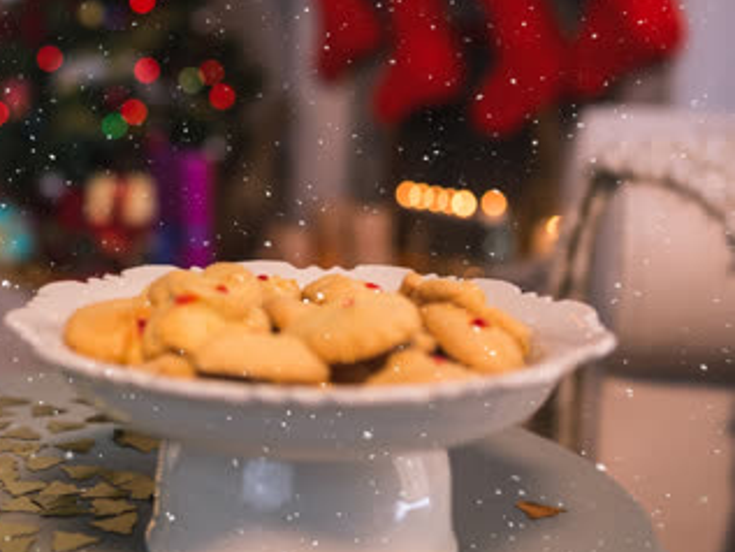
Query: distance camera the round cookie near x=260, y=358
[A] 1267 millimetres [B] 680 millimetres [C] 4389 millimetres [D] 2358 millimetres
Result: [B] 680 millimetres
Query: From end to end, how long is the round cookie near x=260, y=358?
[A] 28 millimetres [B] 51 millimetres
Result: [B] 51 millimetres
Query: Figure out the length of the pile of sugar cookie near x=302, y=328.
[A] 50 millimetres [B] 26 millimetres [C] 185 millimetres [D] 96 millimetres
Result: [C] 185 millimetres
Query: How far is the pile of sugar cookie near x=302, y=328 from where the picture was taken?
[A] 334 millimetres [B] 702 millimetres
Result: [B] 702 millimetres
